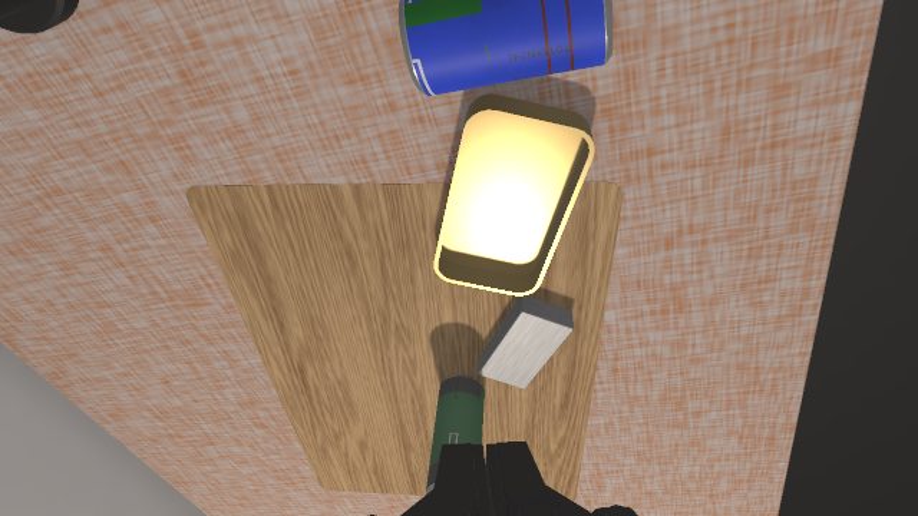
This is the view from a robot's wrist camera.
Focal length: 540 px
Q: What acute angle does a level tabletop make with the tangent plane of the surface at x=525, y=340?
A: 0°
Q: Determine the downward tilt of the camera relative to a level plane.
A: 49°
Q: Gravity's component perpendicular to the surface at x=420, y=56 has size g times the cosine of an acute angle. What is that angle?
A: 4°
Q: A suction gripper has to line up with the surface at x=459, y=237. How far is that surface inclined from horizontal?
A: 0°
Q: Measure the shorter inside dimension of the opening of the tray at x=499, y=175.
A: 9 centimetres
